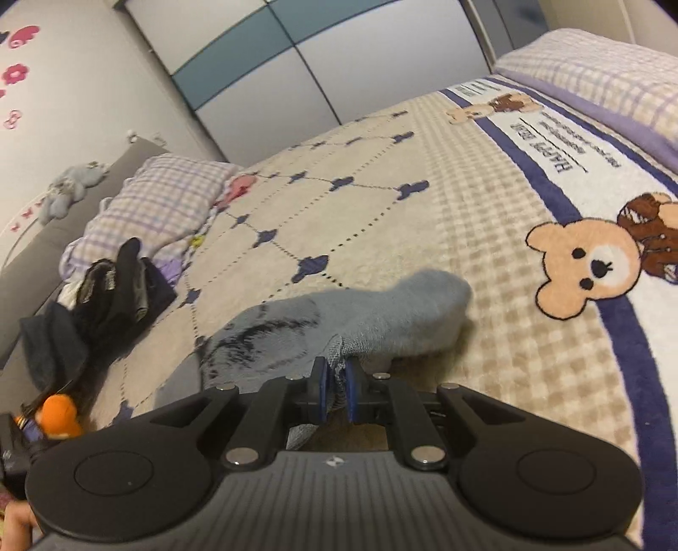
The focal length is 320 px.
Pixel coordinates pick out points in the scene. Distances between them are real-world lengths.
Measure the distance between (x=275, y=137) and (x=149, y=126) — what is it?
737mm

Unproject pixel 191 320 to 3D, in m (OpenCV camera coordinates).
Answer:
(-0.260, 0.060, 0.530)

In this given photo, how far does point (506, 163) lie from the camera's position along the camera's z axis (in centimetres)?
40.9

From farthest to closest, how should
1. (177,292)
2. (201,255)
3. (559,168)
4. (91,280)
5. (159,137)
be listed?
(159,137) → (201,255) → (177,292) → (91,280) → (559,168)

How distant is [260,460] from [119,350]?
2.341 ft

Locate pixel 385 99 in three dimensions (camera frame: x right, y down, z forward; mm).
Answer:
(260, -963, 1398)

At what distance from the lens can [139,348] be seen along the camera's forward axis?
56.2 centimetres

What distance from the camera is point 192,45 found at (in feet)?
4.182

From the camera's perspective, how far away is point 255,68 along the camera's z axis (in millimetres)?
1368

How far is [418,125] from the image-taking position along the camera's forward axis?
722 mm

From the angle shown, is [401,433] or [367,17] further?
[367,17]

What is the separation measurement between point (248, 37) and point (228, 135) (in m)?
0.625

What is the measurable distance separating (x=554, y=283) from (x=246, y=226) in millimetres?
676

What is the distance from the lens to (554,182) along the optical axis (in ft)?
1.067

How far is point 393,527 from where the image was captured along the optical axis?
0.126ft

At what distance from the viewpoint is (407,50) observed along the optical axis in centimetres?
118.9

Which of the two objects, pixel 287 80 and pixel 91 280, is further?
pixel 287 80

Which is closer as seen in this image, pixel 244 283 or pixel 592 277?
pixel 592 277

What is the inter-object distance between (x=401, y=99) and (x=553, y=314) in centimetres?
152.9

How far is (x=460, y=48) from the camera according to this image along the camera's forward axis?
3.668ft

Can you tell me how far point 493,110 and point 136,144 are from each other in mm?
1414

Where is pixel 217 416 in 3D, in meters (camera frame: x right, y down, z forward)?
(-0.029, 0.032, 0.070)

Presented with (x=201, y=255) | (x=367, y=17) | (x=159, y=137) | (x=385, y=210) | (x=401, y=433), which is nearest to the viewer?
(x=401, y=433)
